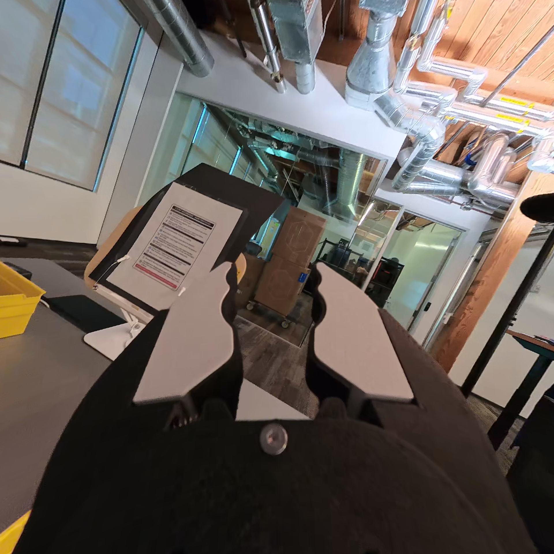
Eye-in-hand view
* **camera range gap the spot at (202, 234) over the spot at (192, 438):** 1.6 feet
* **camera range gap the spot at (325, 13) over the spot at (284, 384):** 1.1 feet
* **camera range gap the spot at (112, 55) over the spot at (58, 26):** 1.5 feet
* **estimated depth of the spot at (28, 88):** 7.1 feet
